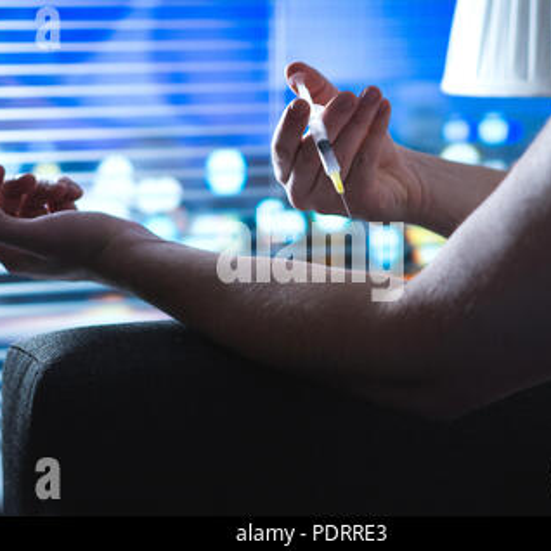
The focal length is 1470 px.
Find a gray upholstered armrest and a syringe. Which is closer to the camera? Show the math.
Gray upholstered armrest: at (269, 437), depth: about 106.5 cm
Syringe: at (323, 144), depth: about 118.2 cm
Comparison: 106.5 < 118.2
Closer to the camera: gray upholstered armrest
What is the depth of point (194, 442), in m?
1.054
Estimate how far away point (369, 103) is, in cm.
121.2
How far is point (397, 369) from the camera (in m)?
0.974
